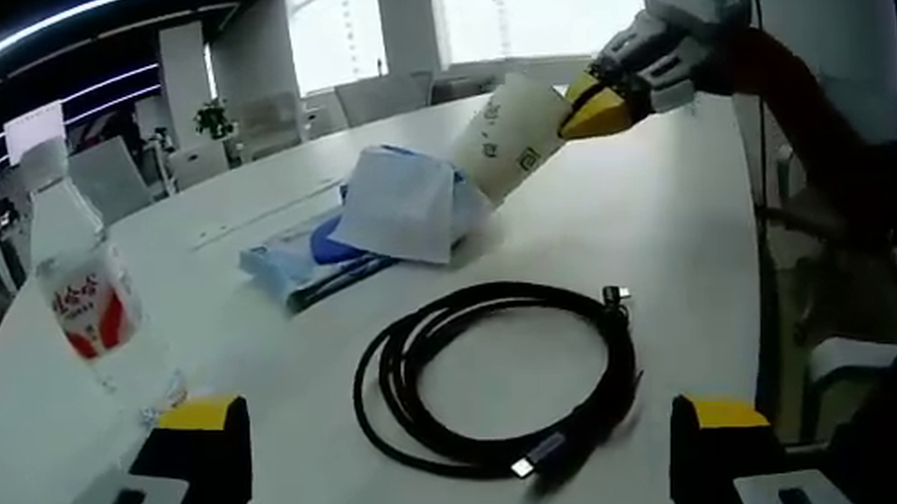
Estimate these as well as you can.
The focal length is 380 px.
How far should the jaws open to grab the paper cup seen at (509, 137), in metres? Maybe 0.055 metres.
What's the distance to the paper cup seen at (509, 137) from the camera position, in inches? Roughly 9.7 inches.
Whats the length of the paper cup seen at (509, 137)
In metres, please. I'd put the paper cup seen at (509, 137) at 0.082 metres.
